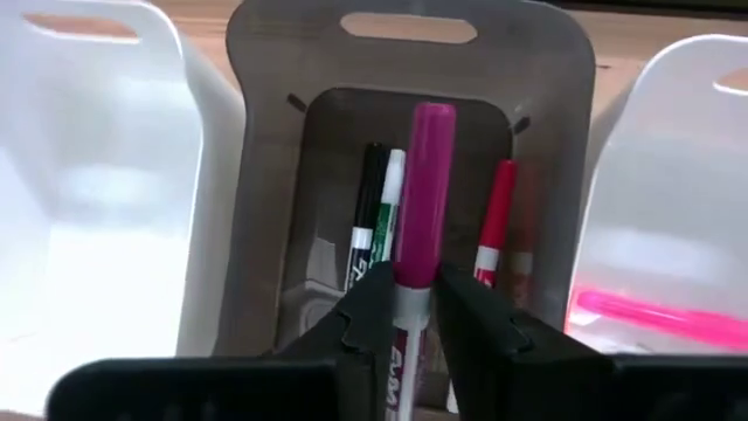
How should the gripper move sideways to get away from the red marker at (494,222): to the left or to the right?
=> left
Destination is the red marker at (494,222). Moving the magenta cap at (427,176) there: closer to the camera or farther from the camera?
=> farther
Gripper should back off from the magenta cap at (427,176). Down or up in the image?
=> down
